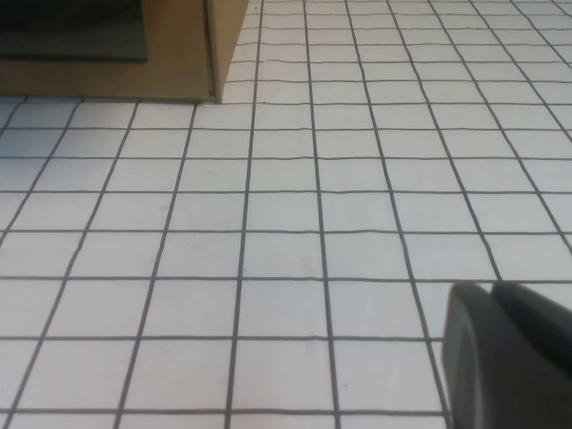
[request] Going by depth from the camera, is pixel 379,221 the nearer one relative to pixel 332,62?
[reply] yes
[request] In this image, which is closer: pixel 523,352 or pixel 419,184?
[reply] pixel 523,352
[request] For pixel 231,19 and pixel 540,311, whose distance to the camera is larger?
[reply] pixel 231,19
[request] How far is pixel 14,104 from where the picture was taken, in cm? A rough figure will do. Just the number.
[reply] 44
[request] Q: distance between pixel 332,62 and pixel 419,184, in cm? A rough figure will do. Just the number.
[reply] 19
